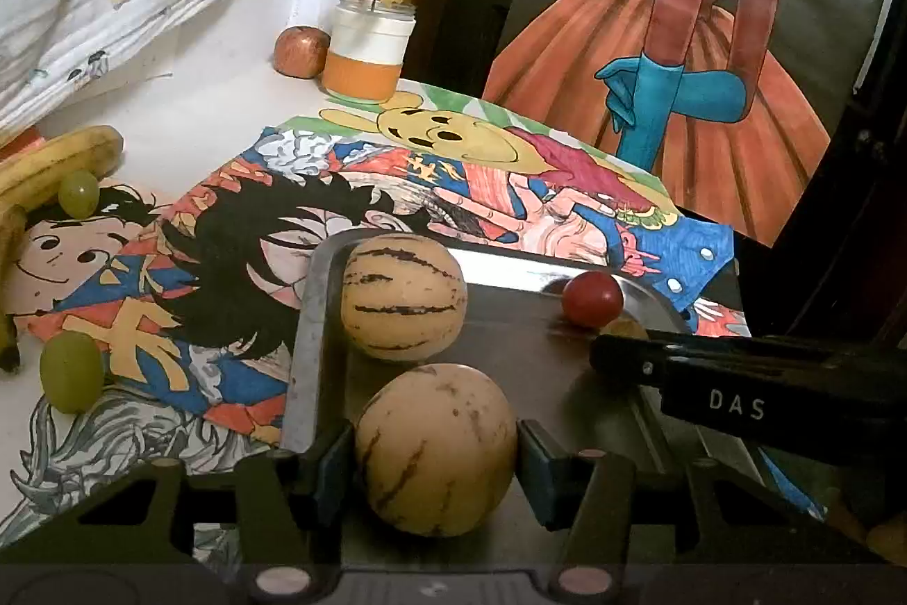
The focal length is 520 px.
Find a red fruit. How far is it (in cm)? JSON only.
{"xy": [593, 299], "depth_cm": 25.6}
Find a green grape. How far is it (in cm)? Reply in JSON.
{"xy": [72, 371], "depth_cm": 14.1}
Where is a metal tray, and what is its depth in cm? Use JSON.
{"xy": [516, 334], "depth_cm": 25.1}
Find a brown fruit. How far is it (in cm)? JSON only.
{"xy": [303, 46], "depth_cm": 48.9}
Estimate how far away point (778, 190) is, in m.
0.746
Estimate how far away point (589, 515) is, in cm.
7.8
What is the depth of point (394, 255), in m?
0.190
